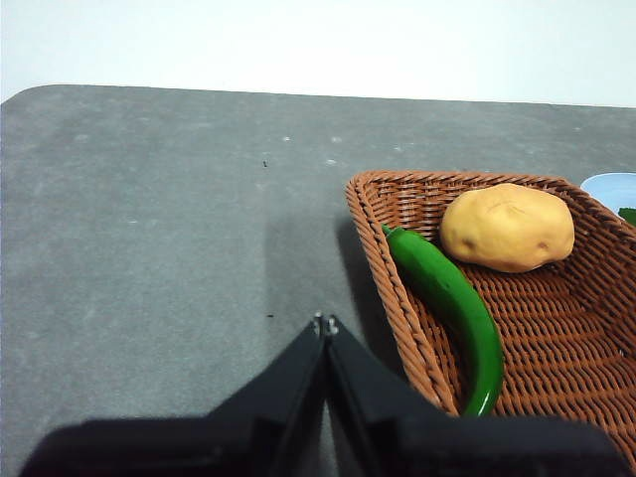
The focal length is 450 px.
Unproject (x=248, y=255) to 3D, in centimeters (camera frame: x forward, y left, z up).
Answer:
(35.9, 6.1, -1.3)

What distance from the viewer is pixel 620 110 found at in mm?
820

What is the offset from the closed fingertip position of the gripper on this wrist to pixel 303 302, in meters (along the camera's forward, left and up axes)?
(0.186, 0.015, -0.018)

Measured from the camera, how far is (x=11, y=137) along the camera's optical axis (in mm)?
503

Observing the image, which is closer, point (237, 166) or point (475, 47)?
point (237, 166)

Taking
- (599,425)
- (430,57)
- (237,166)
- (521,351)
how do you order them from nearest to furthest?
(599,425)
(521,351)
(237,166)
(430,57)

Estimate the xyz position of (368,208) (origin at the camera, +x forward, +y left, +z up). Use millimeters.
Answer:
(310, -29, 21)

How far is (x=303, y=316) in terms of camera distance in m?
0.307

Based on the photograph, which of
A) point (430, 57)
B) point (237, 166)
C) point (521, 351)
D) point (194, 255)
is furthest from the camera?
point (430, 57)

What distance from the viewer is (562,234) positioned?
12.54 inches

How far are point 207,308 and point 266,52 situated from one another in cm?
51.9

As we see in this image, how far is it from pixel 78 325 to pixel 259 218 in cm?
17.4

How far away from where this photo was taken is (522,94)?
2.635ft

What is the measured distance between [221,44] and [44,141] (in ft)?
0.991

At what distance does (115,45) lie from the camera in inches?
26.12

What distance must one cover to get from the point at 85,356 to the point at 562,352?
0.287 metres

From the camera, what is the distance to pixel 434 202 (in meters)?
0.371

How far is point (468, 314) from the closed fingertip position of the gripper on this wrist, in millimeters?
159

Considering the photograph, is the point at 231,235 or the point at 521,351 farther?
the point at 231,235

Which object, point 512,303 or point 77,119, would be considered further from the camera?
point 77,119

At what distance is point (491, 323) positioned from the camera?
26.3cm

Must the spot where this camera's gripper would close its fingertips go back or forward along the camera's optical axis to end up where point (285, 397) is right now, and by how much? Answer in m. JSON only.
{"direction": "back", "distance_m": 0.048}

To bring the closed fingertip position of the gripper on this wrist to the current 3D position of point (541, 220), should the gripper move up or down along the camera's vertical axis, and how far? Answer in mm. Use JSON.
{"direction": "up", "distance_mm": 40}

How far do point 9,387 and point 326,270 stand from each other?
209 mm

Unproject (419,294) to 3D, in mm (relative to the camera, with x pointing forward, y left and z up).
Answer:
(308, -64, -38)

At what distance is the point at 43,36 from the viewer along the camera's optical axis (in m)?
0.643

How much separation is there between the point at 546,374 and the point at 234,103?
0.565 metres
